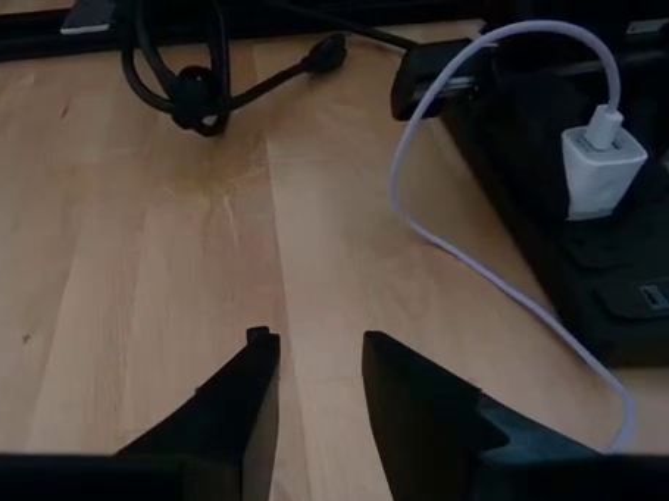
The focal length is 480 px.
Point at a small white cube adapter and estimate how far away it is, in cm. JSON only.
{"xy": [603, 153], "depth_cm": 23.6}
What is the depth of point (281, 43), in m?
0.494
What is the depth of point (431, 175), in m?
0.340
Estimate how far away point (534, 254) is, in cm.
27.2
